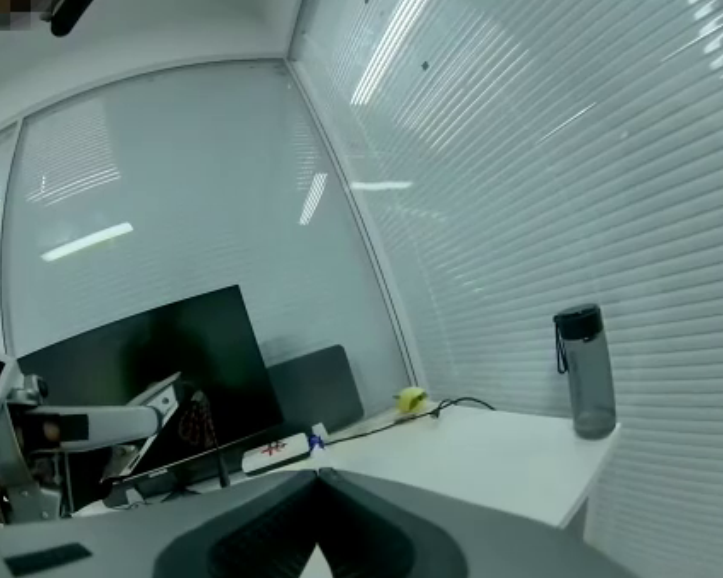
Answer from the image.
What's the distance to the dark monitor seen at <149, 360> from the camera position?
426 mm
How far off is the white bench seen at <498, 459> from whoever took this picture?
351 mm
Find the distance between the point at <401, 352> and the camera.
861 mm
What's the depth of the point at <242, 183> in this frame?
809 mm
What is the distance between the camera and the point at <154, 239>?
636 mm
The point at <420, 369> or the point at <321, 384>, which one's closer?
the point at <321, 384>
